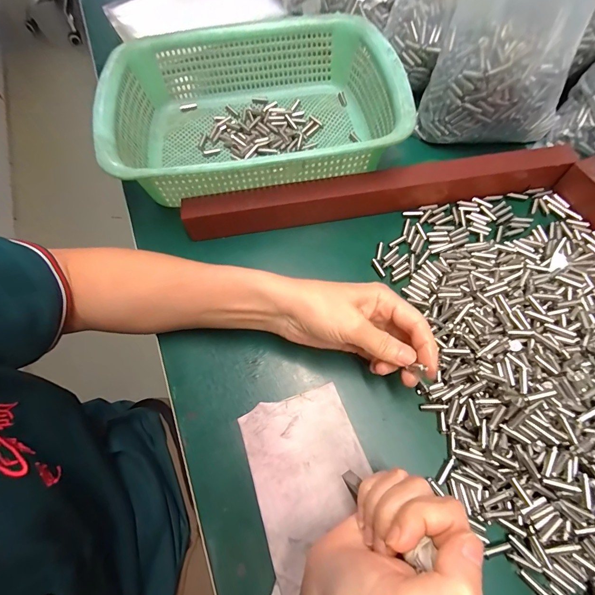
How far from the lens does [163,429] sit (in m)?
0.42

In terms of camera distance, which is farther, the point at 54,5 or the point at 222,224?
the point at 54,5

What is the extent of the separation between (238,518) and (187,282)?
0.18 metres

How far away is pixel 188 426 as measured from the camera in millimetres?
270

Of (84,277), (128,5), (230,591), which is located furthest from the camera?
(128,5)

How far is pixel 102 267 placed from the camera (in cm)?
27.5

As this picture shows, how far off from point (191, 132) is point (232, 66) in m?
0.09

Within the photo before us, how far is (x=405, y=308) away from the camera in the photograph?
0.24 m

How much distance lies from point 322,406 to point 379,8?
1.589ft

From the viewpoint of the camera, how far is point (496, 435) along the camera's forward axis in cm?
24.2

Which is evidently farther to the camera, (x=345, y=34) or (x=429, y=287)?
(x=345, y=34)

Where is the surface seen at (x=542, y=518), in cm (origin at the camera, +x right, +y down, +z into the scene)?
(16.9, 15.3, 23.0)

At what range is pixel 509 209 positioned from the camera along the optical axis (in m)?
0.35

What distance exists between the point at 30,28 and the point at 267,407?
7.995 feet

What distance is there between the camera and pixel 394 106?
0.32 metres

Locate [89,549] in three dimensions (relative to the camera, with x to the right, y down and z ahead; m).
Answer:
(-0.144, 0.174, 0.229)

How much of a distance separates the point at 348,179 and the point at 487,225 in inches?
6.03

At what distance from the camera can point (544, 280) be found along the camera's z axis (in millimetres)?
301

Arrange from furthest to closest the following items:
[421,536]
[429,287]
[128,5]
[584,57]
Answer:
1. [128,5]
2. [584,57]
3. [429,287]
4. [421,536]

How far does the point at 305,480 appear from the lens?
0.821 ft

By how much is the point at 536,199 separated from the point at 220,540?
434mm

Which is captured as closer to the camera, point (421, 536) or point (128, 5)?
point (421, 536)

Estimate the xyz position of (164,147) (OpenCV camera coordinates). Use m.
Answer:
(-0.158, -0.178, 0.398)
